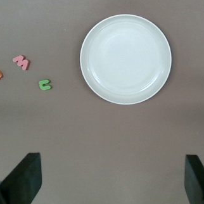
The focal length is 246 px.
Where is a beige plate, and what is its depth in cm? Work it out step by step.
Position in the image: (126, 59)
Edge pixels: (93, 27), (158, 91)
Size in the image = sqrt((158 - 93)**2 + (91 - 27)**2) = 91 px
Real size ~ 20.0 cm
Depth = focal length * real size / size in the image = 246 * 20.0 / 91 = 54.1 cm
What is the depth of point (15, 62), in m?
0.562
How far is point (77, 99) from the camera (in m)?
0.578
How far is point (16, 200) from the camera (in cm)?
11.7
